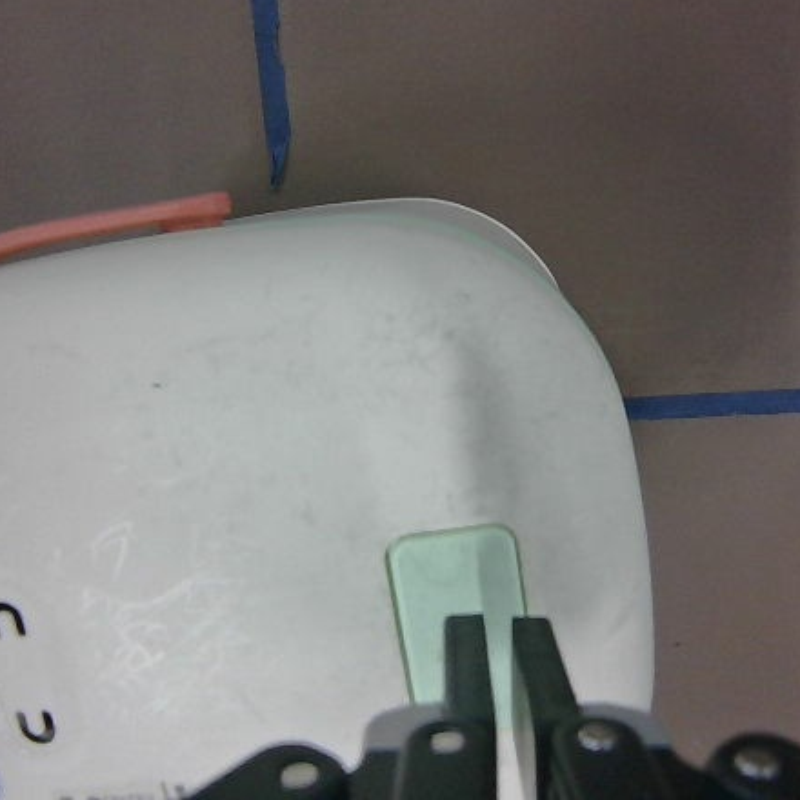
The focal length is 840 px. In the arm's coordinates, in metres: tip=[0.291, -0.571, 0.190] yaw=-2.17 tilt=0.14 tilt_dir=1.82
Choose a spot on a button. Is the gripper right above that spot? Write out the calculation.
Button: pixel (457, 582)
Spot straight below the gripper: (505, 415)
Offset right in the picture ≈ -0.008 m
Offset up in the picture ≈ 0.015 m (as if seen from straight overhead; perspective puts the point's pixel below the landing spot)
Picture right, in the arm's axes = (cos(yaw), sin(yaw)) = (cos(-2.17), sin(-2.17)) = (-0.564, -0.826)
Picture up, in the arm's axes = (-sin(yaw), cos(yaw)) = (0.826, -0.564)
Move = offset right × picture right + offset up × picture up = -0.008 × (-0.564, -0.826) + 0.015 × (0.826, -0.564) = (0.017, -0.002) m
Target = tip + move = (0.291, -0.571) + (0.017, -0.002) = (0.308, -0.573) m
Length of the move = √(0.017² + (-0.002)²) = 0.017 m
Lined up (within 0.02 m)? 0.017 < 0.02, so yes
